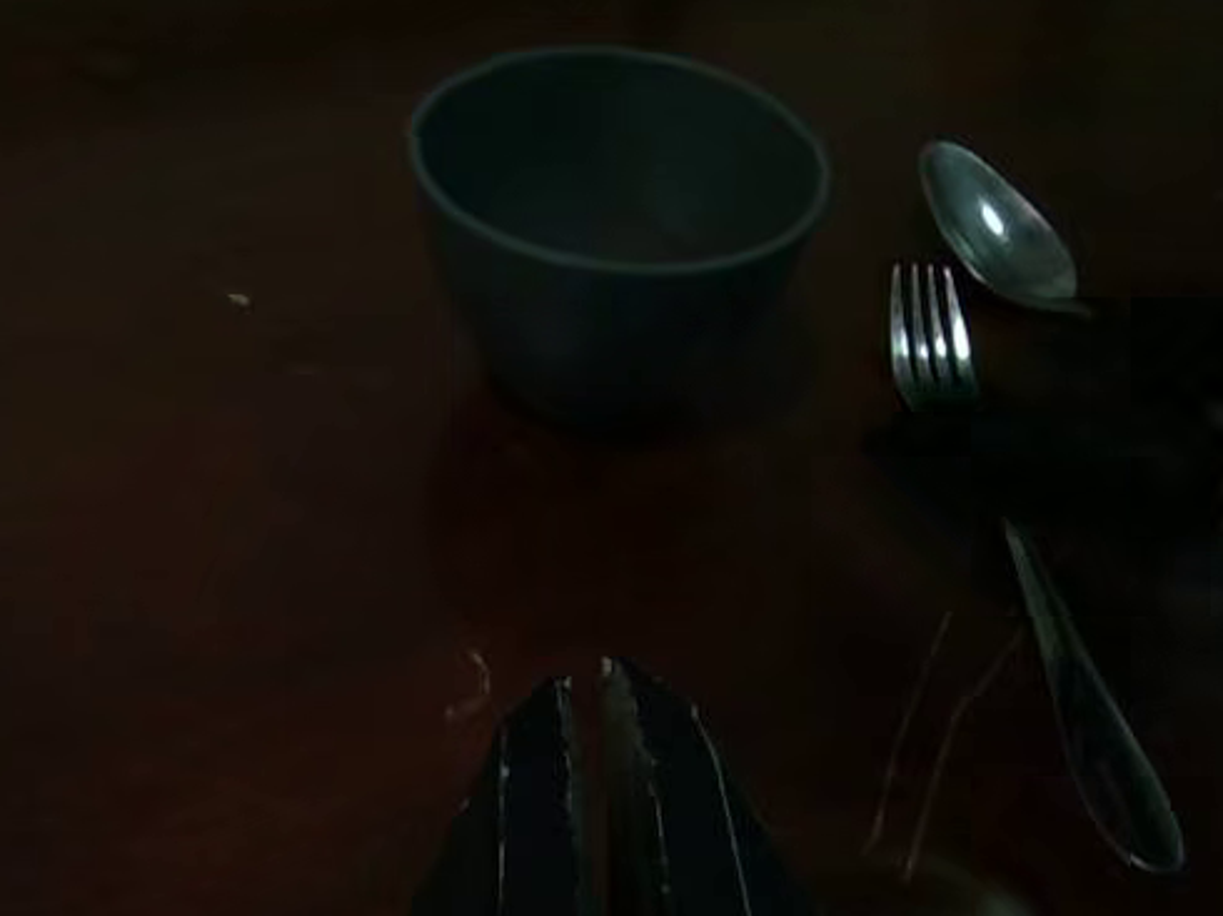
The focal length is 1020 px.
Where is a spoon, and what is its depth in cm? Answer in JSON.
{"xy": [1004, 240], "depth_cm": 33.9}
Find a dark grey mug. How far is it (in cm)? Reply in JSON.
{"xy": [622, 200], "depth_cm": 29.1}
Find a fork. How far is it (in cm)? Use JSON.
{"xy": [1121, 789], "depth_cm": 22.4}
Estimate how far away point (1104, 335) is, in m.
0.327
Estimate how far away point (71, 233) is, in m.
0.327
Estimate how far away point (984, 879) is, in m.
0.209
